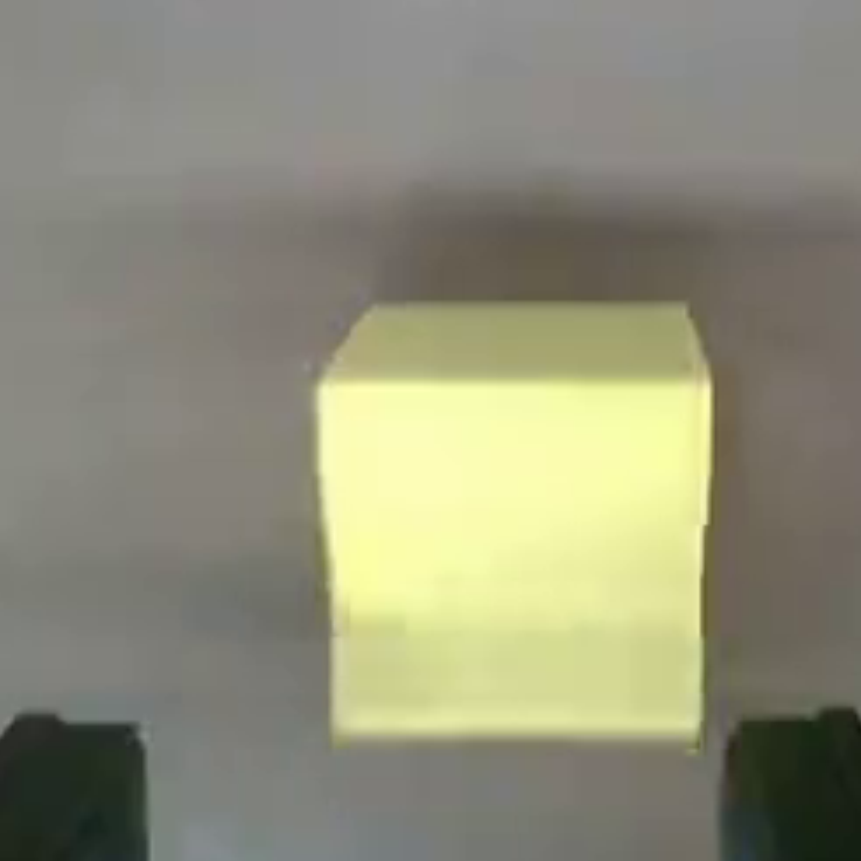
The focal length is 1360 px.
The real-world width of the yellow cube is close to 0.060 m.
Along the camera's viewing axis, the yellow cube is 0.211 m out.
